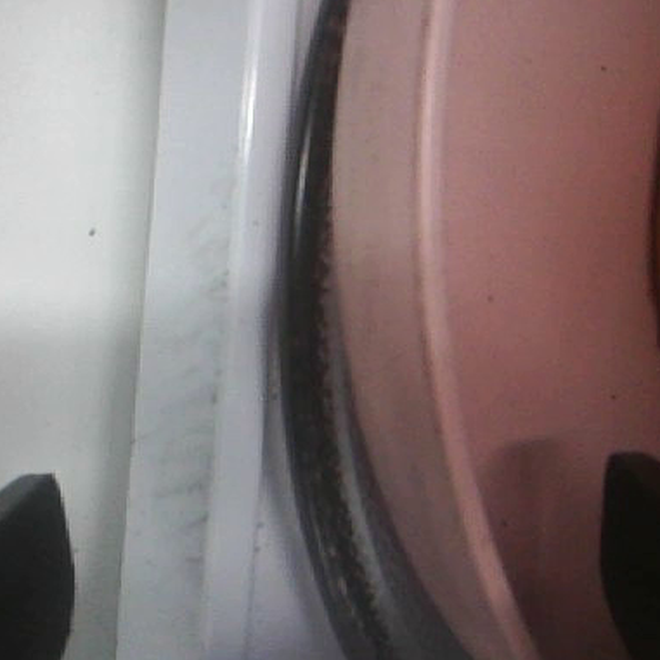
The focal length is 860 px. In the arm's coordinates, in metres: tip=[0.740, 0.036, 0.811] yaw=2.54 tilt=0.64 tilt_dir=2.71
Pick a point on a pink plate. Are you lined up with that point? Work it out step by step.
Pink plate: at (515, 49)
Going straight down, the gripper lands at: (326, 523)
Error right in the image: about 0.044 m
Error up in the image: about 0.064 m
Image right, in the arm's axes = (cos(yaw), sin(yaw)) = (cos(2.54), sin(2.54)) = (-0.824, 0.566)
Image up, in the arm's axes = (-sin(yaw), cos(yaw)) = (-0.566, -0.824)
Move = error right * image right + error up * image up = 0.044 * (-0.824, 0.566) + 0.064 * (-0.566, -0.824) = (-0.072, -0.028) m
Goal = tip + move = (0.740, 0.036) + (-0.072, -0.028) = (0.668, 0.008) m
Distance to move = sqrt((-0.072)^2 + (-0.028)^2) = 0.077 m
Lined up (within 0.02 m)? 0.077 >= 0.02, so no
